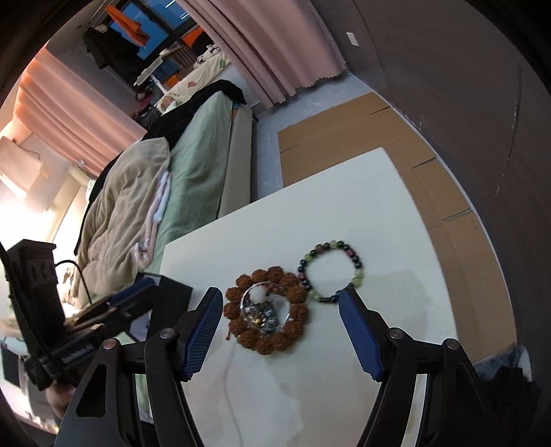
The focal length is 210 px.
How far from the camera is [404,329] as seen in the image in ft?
0.463

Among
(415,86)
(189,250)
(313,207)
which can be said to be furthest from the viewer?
(415,86)

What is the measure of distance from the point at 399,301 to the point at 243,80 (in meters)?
1.660

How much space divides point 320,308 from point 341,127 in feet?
3.431

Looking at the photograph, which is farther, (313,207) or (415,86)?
(415,86)

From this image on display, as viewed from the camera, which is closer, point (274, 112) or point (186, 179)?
point (186, 179)

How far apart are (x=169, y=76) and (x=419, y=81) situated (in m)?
2.141

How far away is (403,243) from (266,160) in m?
1.113

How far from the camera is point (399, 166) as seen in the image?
696mm

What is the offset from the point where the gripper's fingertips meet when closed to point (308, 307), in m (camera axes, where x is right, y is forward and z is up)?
(0.029, 0.071, -0.034)

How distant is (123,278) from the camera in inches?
16.90

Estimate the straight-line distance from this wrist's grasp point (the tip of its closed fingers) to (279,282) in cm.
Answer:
8.7

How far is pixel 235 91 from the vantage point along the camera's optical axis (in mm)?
1081

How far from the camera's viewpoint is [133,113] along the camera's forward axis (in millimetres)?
1708

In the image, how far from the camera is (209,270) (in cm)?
30.4

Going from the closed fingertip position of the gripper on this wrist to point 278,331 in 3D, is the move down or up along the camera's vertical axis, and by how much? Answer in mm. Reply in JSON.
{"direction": "down", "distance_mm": 56}

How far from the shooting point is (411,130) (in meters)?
0.730

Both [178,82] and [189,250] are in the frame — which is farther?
[178,82]

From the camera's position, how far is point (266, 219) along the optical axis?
0.945 feet

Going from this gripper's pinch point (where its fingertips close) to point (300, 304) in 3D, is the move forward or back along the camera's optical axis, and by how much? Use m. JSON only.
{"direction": "forward", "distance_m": 0.066}

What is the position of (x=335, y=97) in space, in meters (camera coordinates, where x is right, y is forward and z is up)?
(0.375, 1.142, 0.920)

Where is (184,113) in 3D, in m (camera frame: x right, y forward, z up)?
(-0.521, 0.952, 0.685)

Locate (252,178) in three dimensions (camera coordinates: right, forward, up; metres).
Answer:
(-0.143, 1.152, 0.323)

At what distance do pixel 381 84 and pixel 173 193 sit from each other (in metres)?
1.126

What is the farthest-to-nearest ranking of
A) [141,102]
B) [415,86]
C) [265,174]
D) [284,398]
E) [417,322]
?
[141,102] → [265,174] → [415,86] → [284,398] → [417,322]

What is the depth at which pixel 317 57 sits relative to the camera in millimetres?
1062

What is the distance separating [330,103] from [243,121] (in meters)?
0.562
